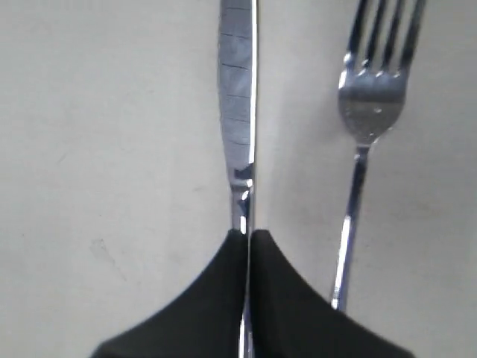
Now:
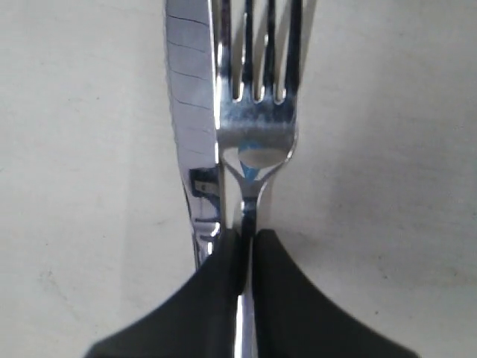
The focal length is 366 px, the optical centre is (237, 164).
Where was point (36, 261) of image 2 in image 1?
[90, 231]
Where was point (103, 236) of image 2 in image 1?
[150, 205]
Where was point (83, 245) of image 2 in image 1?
[132, 214]
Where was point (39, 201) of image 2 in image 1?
[96, 178]
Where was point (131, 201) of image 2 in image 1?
[175, 173]
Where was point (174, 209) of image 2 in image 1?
[211, 177]
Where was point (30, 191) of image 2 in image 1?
[89, 170]
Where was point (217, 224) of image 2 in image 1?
[247, 184]
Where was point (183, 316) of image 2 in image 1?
on the gripper
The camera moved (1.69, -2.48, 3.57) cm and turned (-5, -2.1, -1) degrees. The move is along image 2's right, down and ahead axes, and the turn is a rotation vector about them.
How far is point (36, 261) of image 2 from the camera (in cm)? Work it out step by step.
Same point in image 1: (90, 231)
Lens distortion: small
Without the rotation = (90, 231) rotated by (5, 2.1, 1) degrees = (106, 195)
Parallax in x = 106 - 36 = 70 px
Pixels from centre = 106 - 237 = -131 px
Depth = (focal length × move right - pixels from centre × move ahead) / parallax = (366 × 1.69 - (-131) × 3.57) / 70 = (618.54 - (-467.67)) / 70 = 1086.21 / 70 = 15.5 cm
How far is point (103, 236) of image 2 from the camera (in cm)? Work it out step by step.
Same point in image 1: (150, 205)
Lens distortion: small
Without the rotation = (150, 205) rotated by (5, 2.1, 1) degrees = (164, 171)
Parallax in y = 171 - 236 = -65 px
Pixels from centre = 171 - 164 = 7 px
Depth = (focal length × move down - pixels from centre × move ahead) / parallax = (366 × (-2.48) - 7 × 3.57) / (-65) = (-907.68 - 24.99) / (-65) = -932.67 / (-65) = 14.3 cm
